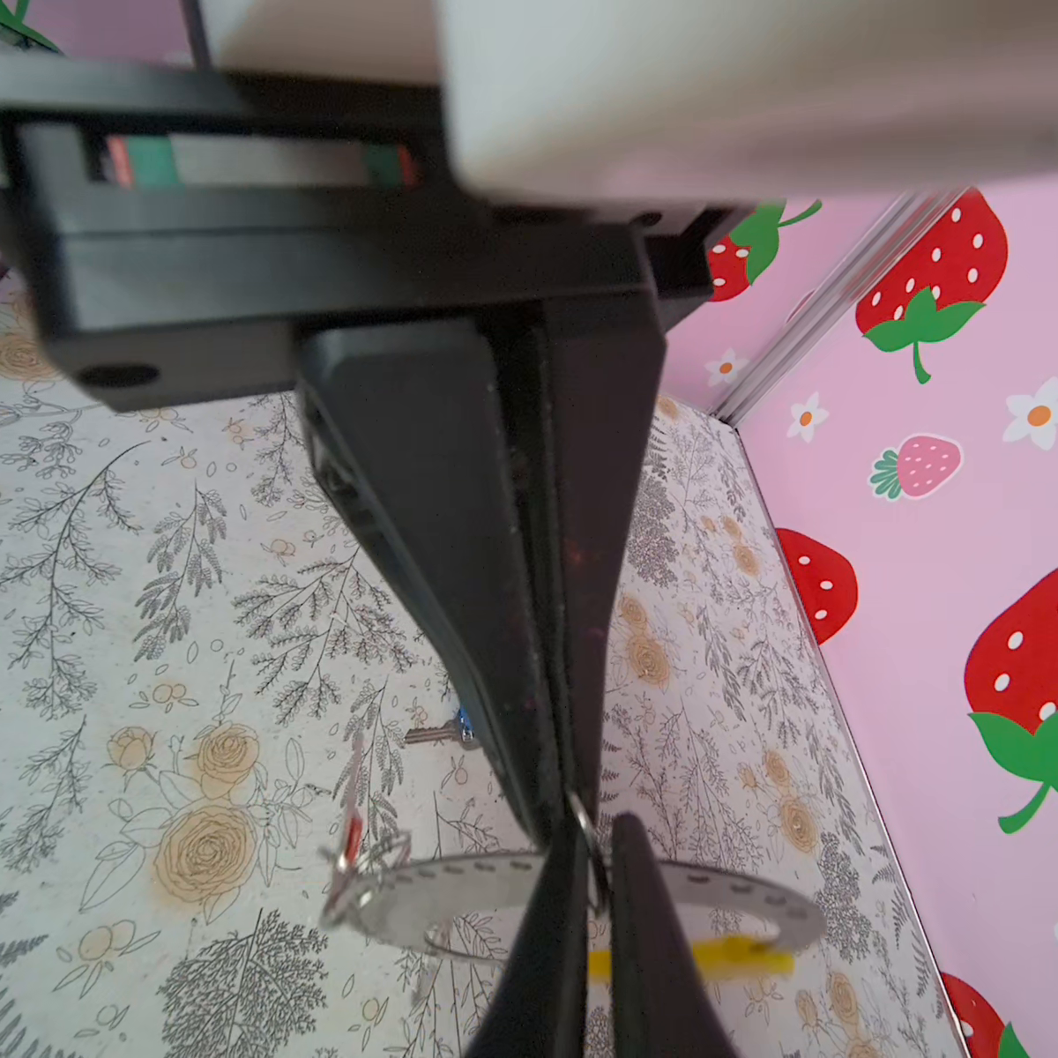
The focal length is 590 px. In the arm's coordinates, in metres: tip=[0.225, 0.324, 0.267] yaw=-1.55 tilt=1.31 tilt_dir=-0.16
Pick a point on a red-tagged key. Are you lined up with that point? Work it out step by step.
Red-tagged key: pixel (353, 838)
Spot straight below the gripper: (508, 897)
Offset right in the picture: about 0.024 m, after correcting for the viewing angle (in raw pixels, the point is left of the landing spot)
Offset up in the picture: about 0.073 m
Picture right, in the arm's axes = (cos(yaw), sin(yaw)) = (cos(-1.55), sin(-1.55)) = (0.021, -1.000)
Picture up, in the arm's axes = (-sin(yaw), cos(yaw)) = (1.000, 0.021)
Move = offset right * picture right + offset up * picture up = 0.024 * (0.021, -1.000) + 0.073 * (1.000, 0.021) = (0.074, -0.022) m
Target = tip + move = (0.225, 0.324) + (0.074, -0.022) = (0.299, 0.302) m
Distance to move = sqrt(0.074^2 + (-0.022)^2) = 0.077 m
Lined up (within 0.02 m)? 0.077 >= 0.02, so no
